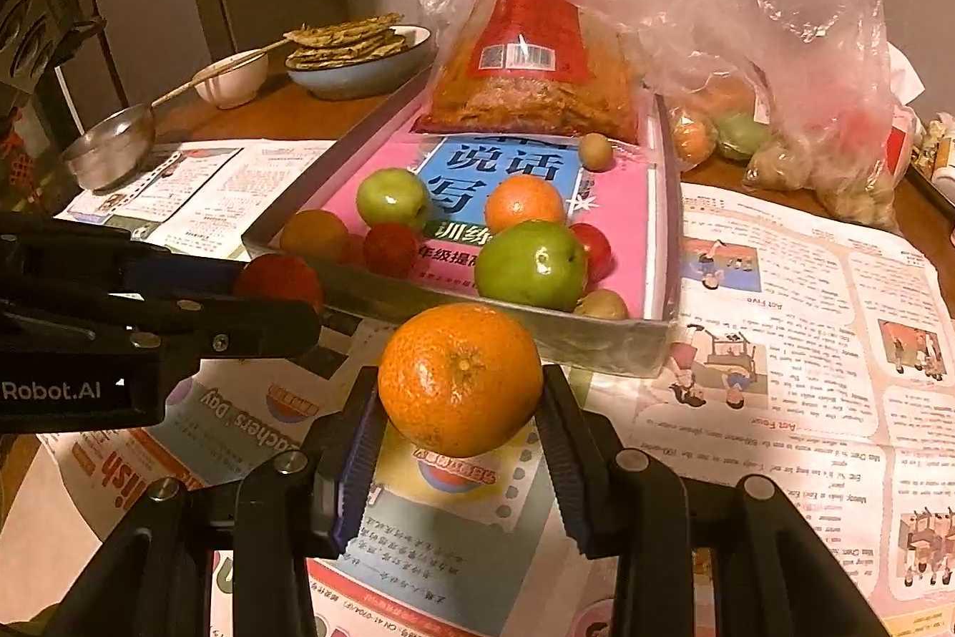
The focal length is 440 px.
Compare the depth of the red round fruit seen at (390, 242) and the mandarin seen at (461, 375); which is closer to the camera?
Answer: the mandarin
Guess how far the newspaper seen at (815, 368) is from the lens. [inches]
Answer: 7in
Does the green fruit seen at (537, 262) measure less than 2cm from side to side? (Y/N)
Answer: N
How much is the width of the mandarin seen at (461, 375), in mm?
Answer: 39mm
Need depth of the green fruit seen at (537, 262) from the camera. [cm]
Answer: 17cm
